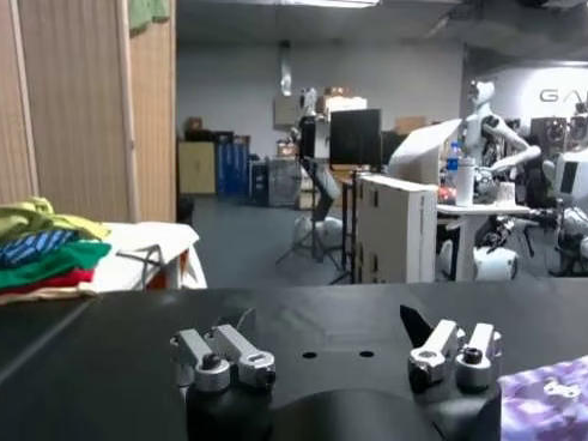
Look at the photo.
- How much distance separates the camera from point (470, 17)?
- The scene depth at point (470, 17) is 6.58 meters.
- Find how much deeper point (12, 36) is than point (507, 296) in this image.
- Behind point (507, 296), at a greater camera distance, sits point (12, 36), by 1.30 meters.
- Is point (8, 171) at less than 4 meters from the camera? Reply YES or NO.
- YES
